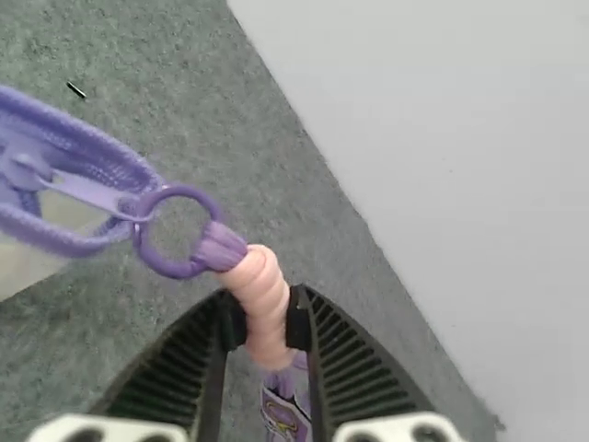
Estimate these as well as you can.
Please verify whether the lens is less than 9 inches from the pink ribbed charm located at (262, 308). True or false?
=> True.
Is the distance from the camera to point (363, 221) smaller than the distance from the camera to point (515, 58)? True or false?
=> False.
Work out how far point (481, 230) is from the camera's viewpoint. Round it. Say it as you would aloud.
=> Nineteen inches.
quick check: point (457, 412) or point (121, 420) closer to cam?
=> Point (121, 420).
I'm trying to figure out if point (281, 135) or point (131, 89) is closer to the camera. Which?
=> Point (131, 89).
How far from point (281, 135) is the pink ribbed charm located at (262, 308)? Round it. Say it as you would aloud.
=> Fourteen inches.
